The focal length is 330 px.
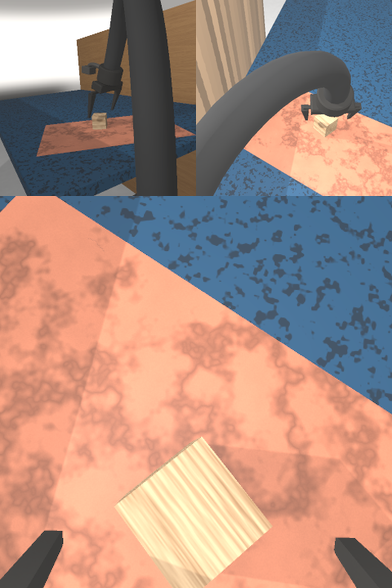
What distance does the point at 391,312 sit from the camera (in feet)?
0.694

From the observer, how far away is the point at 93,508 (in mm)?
168

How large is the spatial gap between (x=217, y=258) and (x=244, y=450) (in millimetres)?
117

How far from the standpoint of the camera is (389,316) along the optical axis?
0.692 feet

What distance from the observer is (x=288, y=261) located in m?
0.211

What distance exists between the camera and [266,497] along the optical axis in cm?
18.0

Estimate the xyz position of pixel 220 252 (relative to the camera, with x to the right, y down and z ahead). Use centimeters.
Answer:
(1.5, -8.6, 20.7)

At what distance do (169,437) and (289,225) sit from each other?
155mm

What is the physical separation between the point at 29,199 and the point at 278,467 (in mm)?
220

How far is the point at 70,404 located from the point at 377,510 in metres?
0.176

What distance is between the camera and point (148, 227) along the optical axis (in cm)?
20.5

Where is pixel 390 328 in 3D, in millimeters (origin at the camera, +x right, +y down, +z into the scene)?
(117, -38, 209)

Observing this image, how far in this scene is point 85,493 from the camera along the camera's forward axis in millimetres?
169

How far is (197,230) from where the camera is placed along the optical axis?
20.9 cm

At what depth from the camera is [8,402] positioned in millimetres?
174

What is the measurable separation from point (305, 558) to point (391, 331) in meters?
0.141

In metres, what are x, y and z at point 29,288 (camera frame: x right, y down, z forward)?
(-0.098, -0.061, 0.188)
